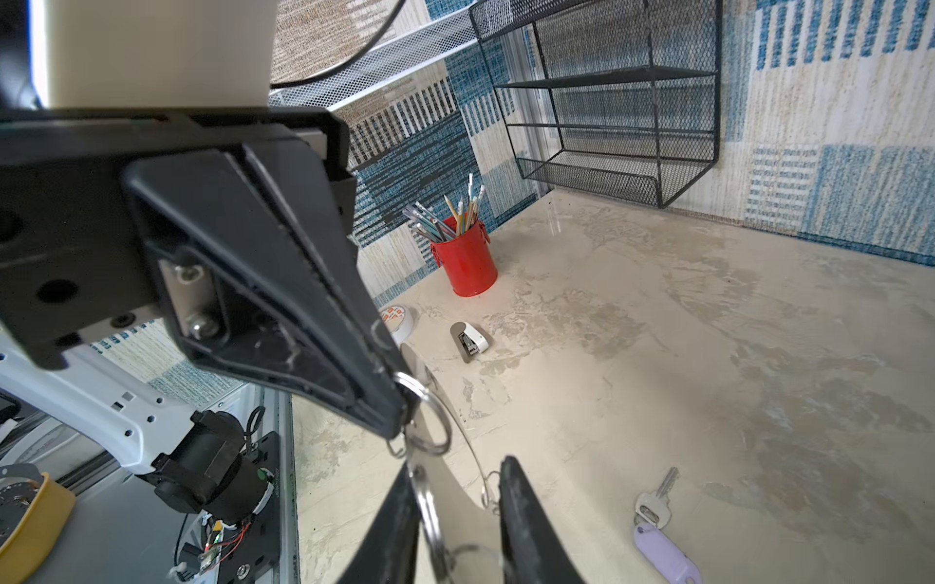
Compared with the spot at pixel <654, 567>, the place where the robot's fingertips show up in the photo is higher.
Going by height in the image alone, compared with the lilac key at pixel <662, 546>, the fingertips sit higher.
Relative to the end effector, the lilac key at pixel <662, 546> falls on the right.
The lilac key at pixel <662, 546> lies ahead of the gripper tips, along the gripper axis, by 8.8 centimeters.
